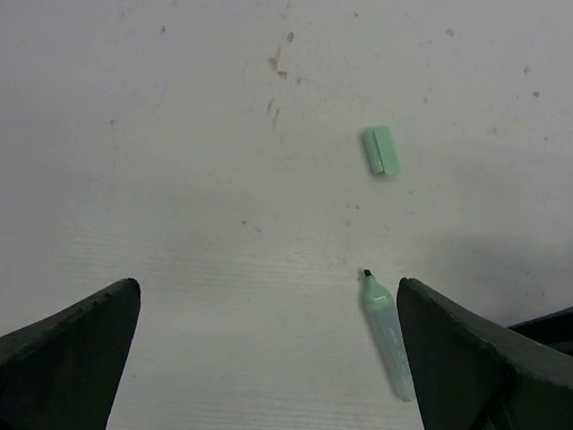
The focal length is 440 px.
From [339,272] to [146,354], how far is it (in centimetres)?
15.4

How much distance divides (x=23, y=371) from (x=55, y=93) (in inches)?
11.74

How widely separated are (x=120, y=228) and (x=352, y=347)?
194 mm

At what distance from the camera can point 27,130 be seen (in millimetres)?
317

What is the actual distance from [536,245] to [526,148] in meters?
0.094

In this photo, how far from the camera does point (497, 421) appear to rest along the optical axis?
81mm

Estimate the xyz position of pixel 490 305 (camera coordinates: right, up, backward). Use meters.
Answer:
(0.175, -0.078, -0.370)

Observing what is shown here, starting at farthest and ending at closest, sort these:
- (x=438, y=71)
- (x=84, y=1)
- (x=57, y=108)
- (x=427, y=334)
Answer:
(x=438, y=71)
(x=84, y=1)
(x=57, y=108)
(x=427, y=334)

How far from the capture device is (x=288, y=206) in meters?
0.348

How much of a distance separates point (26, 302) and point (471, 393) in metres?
0.295

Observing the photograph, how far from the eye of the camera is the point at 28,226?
11.98 inches

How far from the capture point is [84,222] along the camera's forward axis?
1.025 ft

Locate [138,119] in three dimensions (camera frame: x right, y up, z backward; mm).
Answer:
(-113, 73, -336)

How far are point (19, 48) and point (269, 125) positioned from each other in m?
0.194

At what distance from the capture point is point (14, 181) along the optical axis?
0.308 meters

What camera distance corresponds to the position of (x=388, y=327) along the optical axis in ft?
1.096

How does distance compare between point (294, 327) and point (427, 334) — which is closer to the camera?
point (427, 334)

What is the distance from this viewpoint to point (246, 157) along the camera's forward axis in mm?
349

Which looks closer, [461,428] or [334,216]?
[461,428]

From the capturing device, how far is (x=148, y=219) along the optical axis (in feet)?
1.059

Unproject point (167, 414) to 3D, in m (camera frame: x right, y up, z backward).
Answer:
(-0.081, -0.136, -0.300)

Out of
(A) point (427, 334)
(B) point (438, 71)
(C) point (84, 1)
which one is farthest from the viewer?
(B) point (438, 71)
